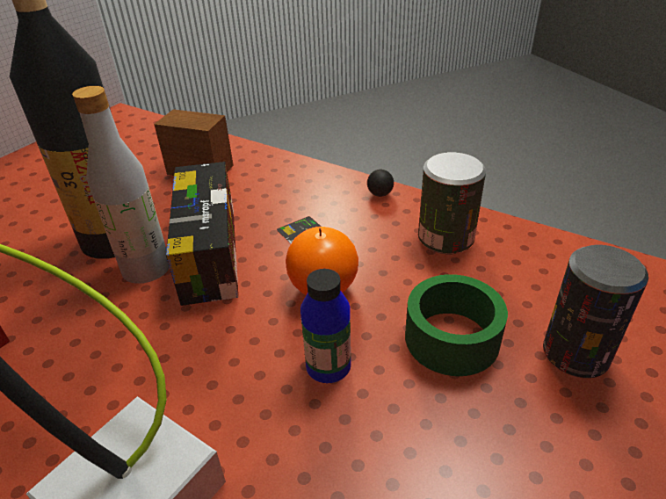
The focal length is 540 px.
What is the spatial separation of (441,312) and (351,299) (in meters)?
0.105

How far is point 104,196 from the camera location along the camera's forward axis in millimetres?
587

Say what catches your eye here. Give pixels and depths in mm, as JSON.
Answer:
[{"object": "block", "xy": [192, 140], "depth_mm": 811}, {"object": "bottle", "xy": [55, 112], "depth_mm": 581}, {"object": "can", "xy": [451, 202], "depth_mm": 636}]

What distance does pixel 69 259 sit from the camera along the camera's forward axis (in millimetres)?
707

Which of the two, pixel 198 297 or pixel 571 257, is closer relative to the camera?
pixel 571 257

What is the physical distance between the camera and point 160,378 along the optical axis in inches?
16.41

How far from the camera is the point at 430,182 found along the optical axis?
63.9cm

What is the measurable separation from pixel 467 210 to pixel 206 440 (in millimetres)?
386

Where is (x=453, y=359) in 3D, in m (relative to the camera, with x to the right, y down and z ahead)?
(0.118, 0.107, 0.524)

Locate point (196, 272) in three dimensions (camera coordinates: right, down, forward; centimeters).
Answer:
(-15.2, 2.6, 60.5)

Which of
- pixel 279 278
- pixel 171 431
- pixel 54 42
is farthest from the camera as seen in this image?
pixel 279 278

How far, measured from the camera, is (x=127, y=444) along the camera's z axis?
0.435 meters

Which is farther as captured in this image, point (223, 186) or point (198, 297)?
point (223, 186)

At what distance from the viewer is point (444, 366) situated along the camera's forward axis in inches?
21.02

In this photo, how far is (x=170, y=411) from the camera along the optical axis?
0.518m

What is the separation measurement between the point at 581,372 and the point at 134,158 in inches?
20.27

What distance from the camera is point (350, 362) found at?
0.543m

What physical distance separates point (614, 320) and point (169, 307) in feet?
1.529
